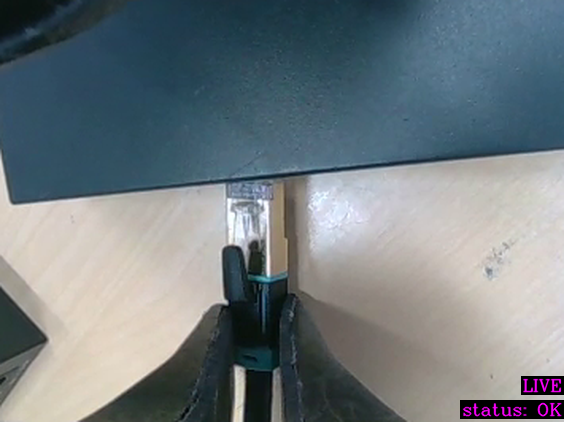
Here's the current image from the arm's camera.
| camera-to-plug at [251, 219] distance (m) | 0.137 |
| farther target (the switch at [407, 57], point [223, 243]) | point [223, 243] |
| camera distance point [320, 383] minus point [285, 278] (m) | -0.049 |
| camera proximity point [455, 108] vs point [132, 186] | point [455, 108] |
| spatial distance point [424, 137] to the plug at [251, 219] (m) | 0.046 |
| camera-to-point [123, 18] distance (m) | 0.122 |
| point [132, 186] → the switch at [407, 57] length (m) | 0.060 |
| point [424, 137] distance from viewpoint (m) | 0.105 |
